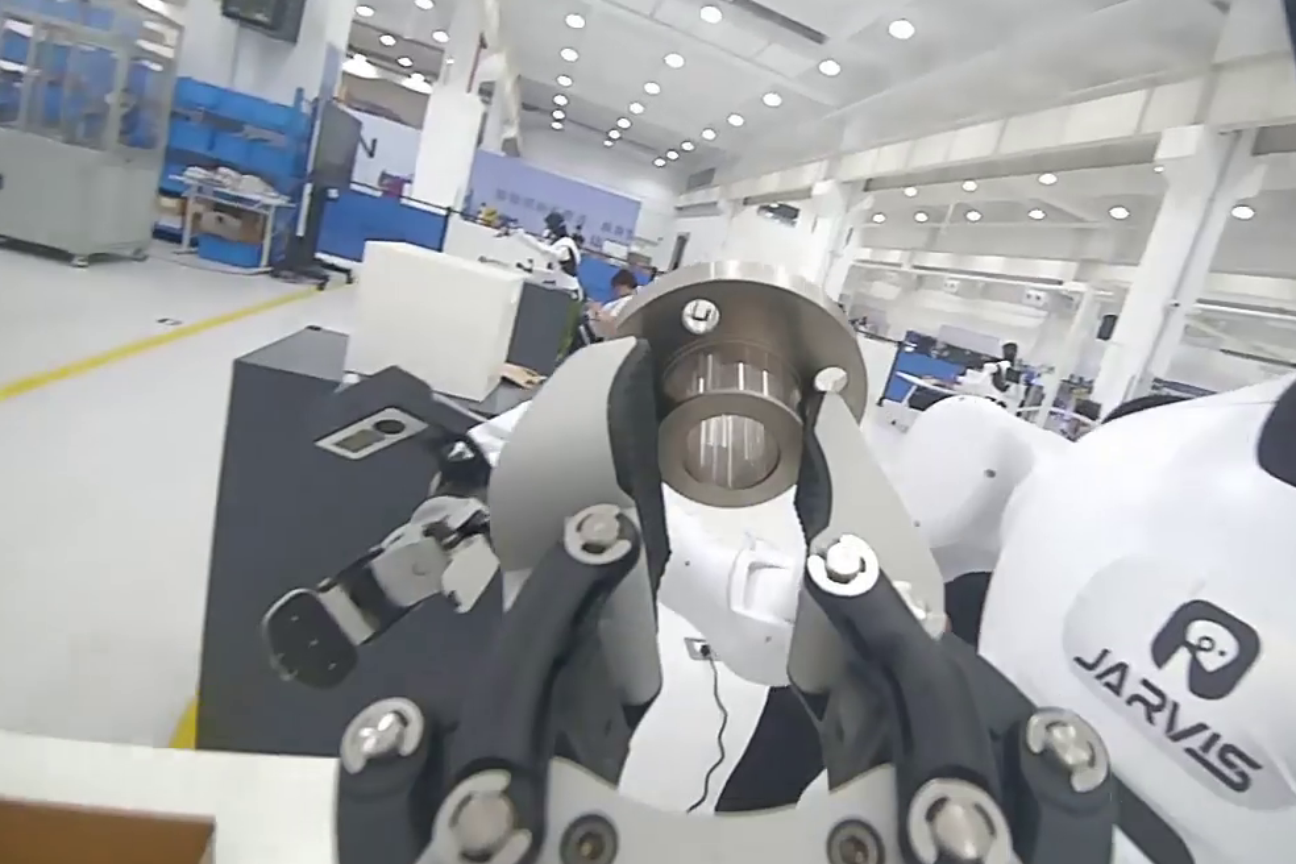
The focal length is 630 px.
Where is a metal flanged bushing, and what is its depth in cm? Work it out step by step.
Location: (739, 340)
Edges: (715, 263), (785, 490)
Apparent size = √((785 − 715)² + (490 − 263)²) = 238 px
Real size ≈ 4.8 cm
Distance from the camera = focal length × real size / apparent size = 630 × 4.8 / 238 = 12.7 cm
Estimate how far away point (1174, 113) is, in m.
5.35
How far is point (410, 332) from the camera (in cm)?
114.3
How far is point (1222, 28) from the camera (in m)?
4.88
